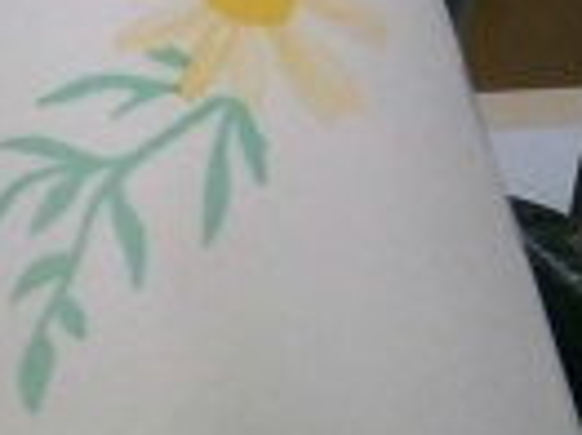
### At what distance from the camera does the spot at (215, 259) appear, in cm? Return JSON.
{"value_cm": 6.6}

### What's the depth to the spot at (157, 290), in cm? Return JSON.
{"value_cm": 6.4}

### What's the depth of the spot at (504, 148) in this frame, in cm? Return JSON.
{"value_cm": 50.1}

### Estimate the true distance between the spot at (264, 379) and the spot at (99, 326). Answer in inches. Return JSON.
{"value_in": 0.4}

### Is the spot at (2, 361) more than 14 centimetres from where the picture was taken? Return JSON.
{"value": false}

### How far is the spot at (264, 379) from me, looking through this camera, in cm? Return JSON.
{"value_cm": 6.2}

